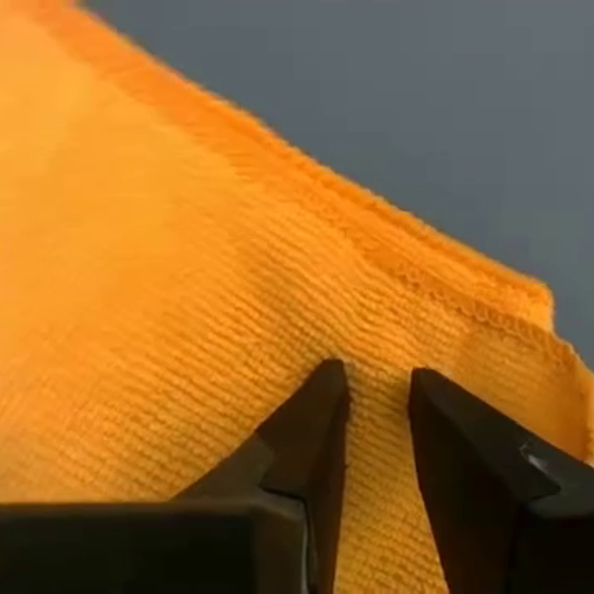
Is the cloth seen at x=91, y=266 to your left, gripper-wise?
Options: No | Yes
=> Yes
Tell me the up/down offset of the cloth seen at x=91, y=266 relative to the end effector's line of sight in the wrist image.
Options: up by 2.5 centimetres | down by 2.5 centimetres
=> up by 2.5 centimetres
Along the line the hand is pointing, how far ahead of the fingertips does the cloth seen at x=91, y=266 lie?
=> 0.7 centimetres
